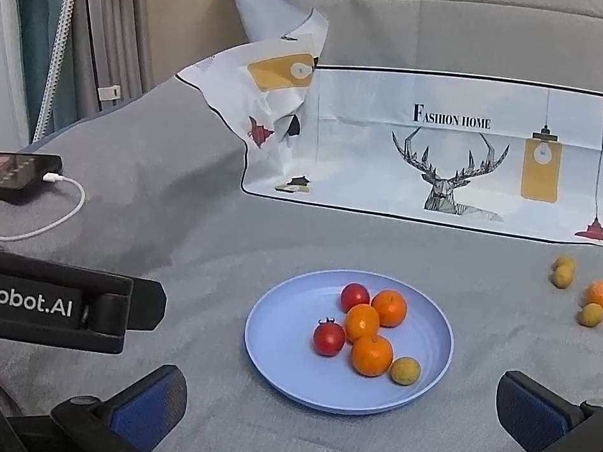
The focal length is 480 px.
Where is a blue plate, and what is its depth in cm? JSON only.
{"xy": [282, 374], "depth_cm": 42.0}
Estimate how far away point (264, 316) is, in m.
0.469
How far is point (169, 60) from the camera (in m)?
1.064
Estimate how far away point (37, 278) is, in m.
0.109
